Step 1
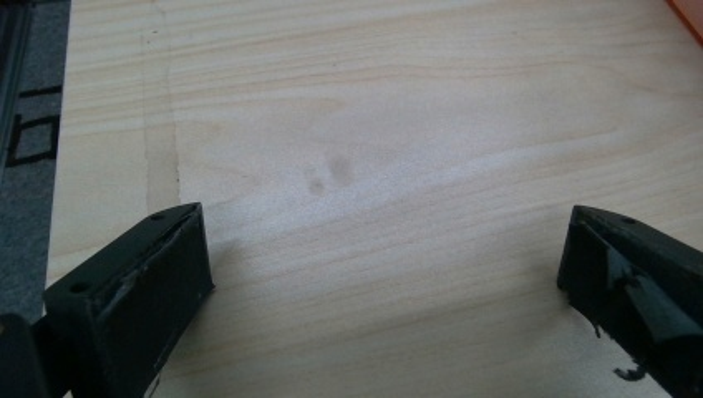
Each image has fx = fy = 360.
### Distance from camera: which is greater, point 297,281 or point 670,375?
point 297,281

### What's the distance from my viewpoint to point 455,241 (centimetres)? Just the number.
10.1

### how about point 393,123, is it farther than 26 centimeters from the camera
nope

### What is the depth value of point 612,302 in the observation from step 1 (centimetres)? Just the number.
7.2

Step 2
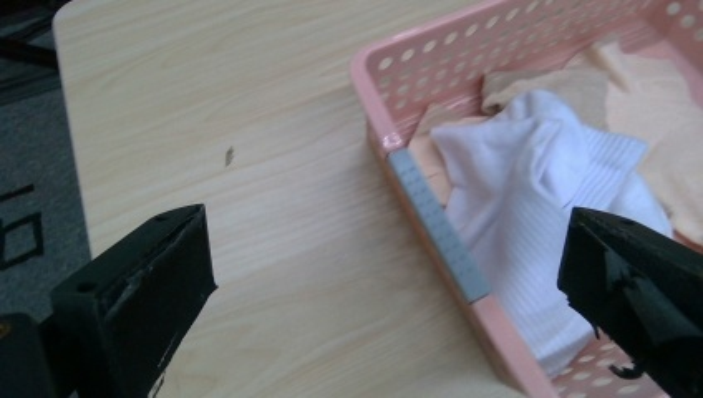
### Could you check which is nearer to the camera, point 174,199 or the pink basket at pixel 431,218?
pink basket at pixel 431,218

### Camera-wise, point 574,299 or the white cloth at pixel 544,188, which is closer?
point 574,299

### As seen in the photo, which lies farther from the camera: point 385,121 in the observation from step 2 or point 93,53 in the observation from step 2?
point 93,53 in the observation from step 2

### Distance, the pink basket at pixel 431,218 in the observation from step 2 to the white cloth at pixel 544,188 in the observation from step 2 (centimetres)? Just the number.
9.8

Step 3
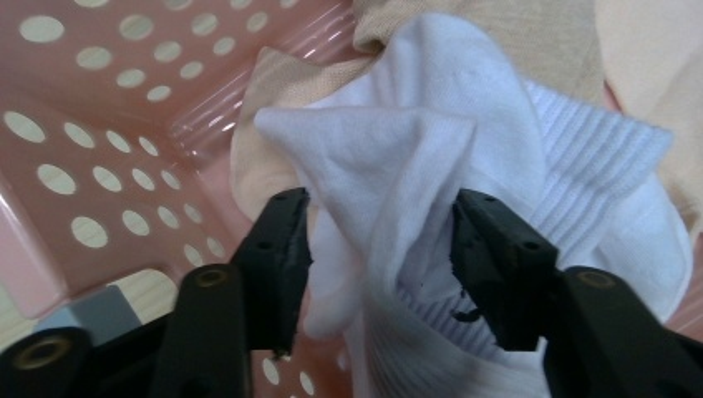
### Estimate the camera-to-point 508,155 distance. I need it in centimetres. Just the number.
10.3

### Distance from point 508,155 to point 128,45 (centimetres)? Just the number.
11.6

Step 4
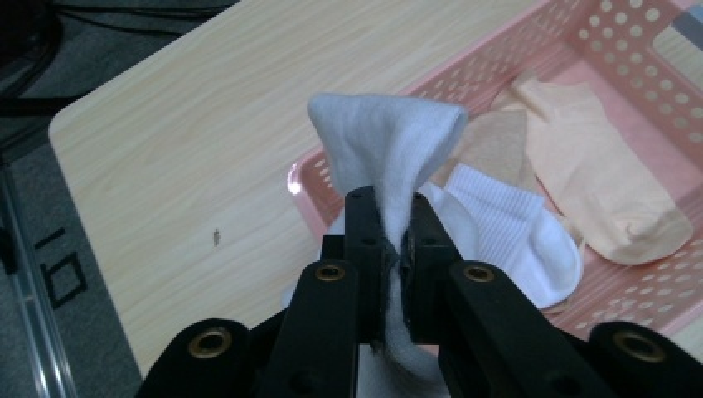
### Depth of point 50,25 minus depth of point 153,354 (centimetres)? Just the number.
89.7

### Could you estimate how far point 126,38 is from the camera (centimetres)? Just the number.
120.3

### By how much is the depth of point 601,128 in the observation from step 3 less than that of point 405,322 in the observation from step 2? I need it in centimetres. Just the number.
13.6

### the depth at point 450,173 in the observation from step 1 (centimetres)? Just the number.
10.9

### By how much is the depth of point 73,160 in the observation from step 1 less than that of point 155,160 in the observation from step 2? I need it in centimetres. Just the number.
16.5

